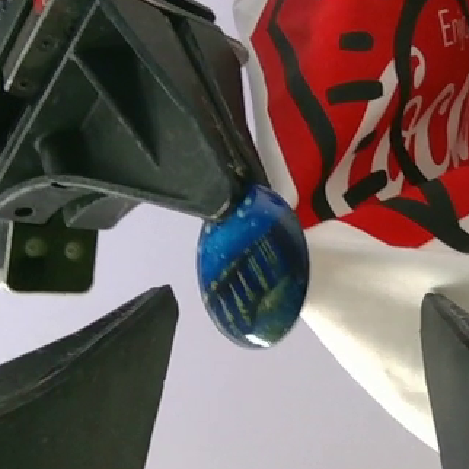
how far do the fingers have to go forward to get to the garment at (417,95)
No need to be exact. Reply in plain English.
The approach depth from the fingertips to the garment at (417,95) is about 3 in.
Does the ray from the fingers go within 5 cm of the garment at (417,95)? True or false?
True
